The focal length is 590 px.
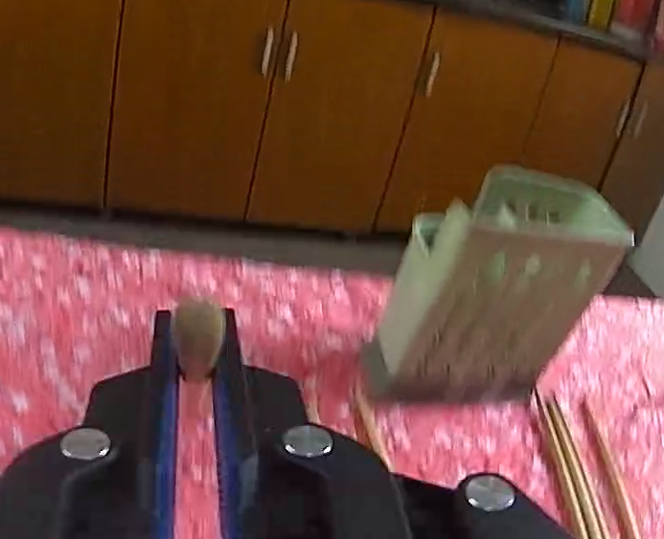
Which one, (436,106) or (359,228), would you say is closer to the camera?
(436,106)

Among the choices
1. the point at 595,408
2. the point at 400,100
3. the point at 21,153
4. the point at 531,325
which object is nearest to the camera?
the point at 531,325

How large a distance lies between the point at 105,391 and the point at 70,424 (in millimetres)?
233

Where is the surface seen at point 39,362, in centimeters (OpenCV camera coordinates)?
(-16.9, 6.0, 31.5)

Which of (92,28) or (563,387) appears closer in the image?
(563,387)

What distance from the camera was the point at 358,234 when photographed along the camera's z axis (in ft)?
5.716

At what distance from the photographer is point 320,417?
0.353 meters

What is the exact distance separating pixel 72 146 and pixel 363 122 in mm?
752

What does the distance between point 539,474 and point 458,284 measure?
151 mm

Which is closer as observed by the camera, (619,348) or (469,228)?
(469,228)

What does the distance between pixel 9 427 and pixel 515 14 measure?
1.535 metres

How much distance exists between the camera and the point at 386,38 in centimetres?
137.8

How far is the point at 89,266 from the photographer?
397 mm

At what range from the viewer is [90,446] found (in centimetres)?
7.5

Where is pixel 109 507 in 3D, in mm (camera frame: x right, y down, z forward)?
(-27, 33, 70)

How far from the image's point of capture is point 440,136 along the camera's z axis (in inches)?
62.51

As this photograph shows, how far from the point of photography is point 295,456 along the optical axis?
0.266 ft

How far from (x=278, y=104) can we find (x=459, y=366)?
116.2 centimetres

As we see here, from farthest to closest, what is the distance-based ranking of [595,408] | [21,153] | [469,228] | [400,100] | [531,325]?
[400,100]
[21,153]
[595,408]
[531,325]
[469,228]

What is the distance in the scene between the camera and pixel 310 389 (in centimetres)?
37.1

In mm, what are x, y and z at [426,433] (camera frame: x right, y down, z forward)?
(64, 105, 368)

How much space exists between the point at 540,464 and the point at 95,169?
1.323 metres

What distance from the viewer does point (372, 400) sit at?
38.1cm
